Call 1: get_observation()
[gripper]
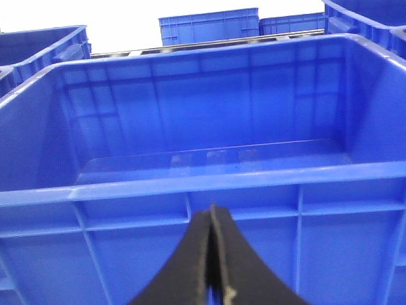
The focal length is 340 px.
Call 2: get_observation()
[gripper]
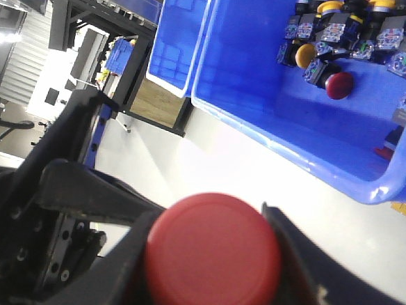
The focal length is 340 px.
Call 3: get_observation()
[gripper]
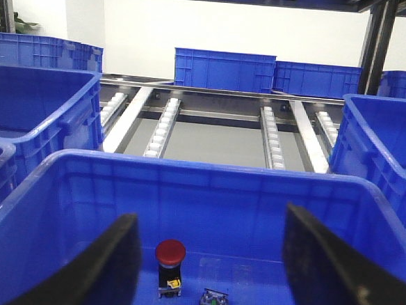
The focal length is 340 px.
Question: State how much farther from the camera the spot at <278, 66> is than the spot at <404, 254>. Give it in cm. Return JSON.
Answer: {"estimate_cm": 129.6}

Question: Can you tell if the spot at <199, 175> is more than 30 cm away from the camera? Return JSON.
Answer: {"estimate": true}

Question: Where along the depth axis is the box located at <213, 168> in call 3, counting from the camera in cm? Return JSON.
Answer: {"estimate_cm": 44.5}

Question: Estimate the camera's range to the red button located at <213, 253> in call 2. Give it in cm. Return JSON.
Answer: {"estimate_cm": 9.0}

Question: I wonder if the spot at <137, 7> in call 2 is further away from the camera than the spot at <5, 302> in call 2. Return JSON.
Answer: {"estimate": true}

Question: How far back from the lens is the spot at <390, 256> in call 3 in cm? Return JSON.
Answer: {"estimate_cm": 36.2}

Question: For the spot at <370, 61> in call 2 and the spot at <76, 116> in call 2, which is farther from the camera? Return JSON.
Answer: {"estimate": "spot at <370, 61> in call 2"}

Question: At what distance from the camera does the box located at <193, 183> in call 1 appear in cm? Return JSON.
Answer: {"estimate_cm": 19.9}

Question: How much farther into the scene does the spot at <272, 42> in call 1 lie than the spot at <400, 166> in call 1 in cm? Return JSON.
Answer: {"estimate_cm": 26.4}

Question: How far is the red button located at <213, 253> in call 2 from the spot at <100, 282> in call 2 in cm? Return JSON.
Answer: {"estimate_cm": 2.9}

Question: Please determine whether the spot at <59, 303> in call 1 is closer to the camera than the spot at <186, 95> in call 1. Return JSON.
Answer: {"estimate": true}

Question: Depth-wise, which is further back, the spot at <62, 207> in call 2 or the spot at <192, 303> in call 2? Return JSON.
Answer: {"estimate": "spot at <62, 207> in call 2"}

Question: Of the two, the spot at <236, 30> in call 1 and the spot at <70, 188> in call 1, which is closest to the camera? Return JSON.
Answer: {"estimate": "spot at <70, 188> in call 1"}

